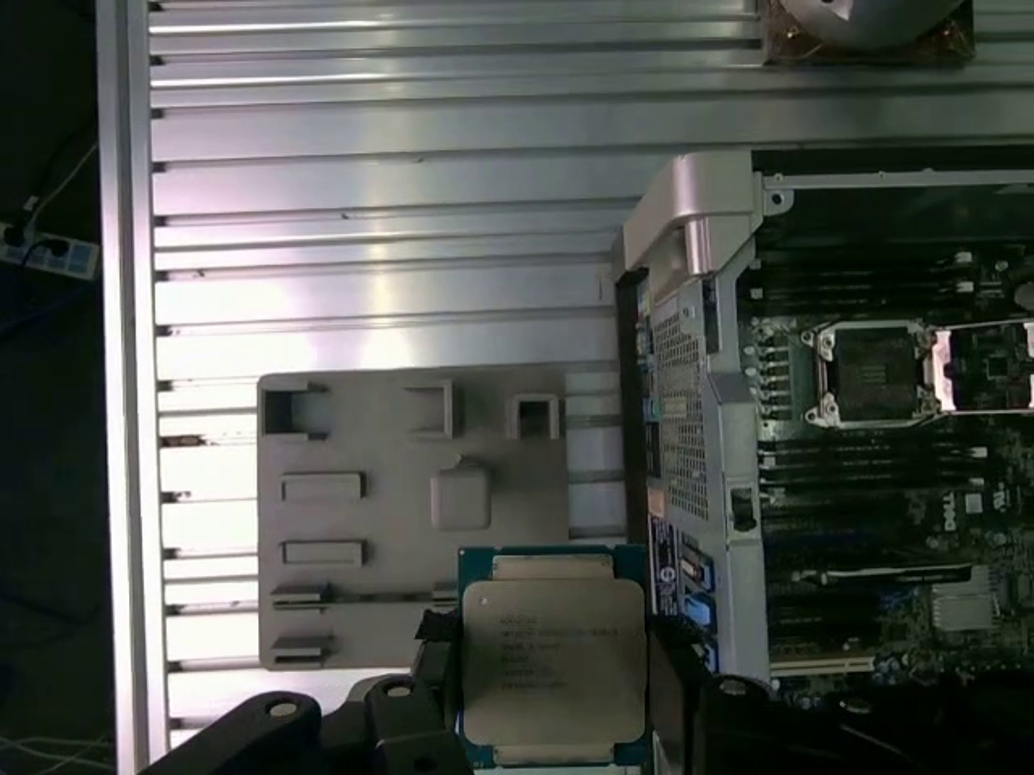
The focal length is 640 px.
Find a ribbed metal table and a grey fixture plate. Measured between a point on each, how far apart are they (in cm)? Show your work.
Ribbed metal table: pixel (370, 178), depth ≈ 46.5 cm
Grey fixture plate: pixel (354, 535), depth ≈ 44.8 cm
Offset in the image plane ≈ 25.7 cm
Depth offset = 46.5 - 44.8 = 1.7 cm
Straight-line distance = √(offset in the image plane² + depth offset²) = √(25.7² + 1.7²) = 25.8 cm
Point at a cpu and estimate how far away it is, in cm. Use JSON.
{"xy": [554, 662], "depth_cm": 14.3}
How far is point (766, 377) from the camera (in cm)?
44.8
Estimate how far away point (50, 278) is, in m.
1.252
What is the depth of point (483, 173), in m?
0.467
